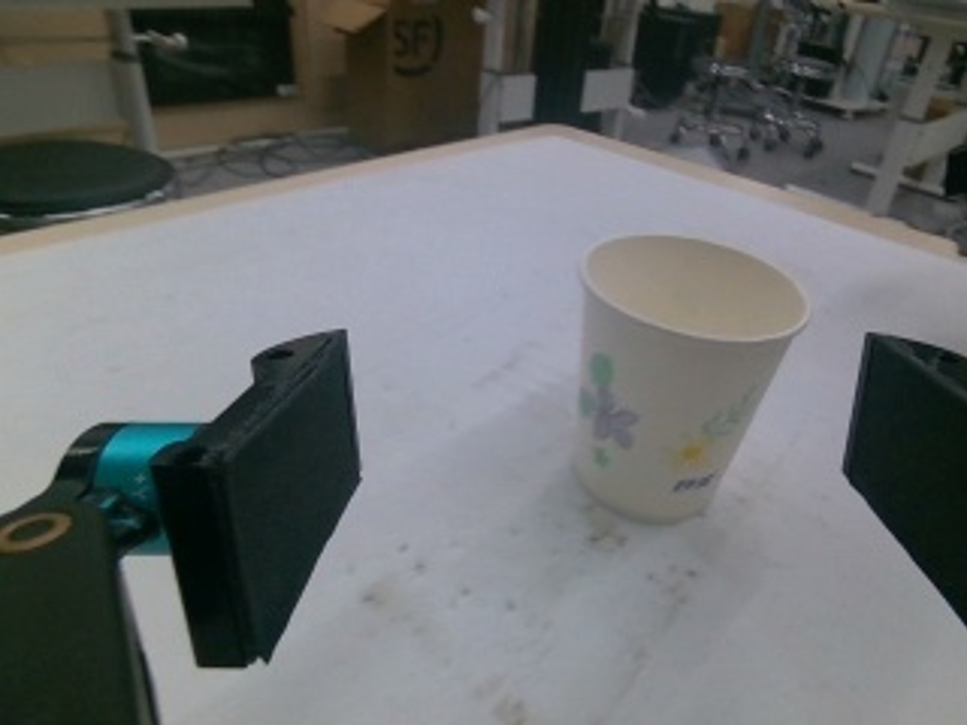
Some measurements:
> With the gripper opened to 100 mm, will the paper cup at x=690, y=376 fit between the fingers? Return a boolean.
true
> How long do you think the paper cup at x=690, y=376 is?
about 98 mm
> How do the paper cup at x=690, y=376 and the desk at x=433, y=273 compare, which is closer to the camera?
the paper cup
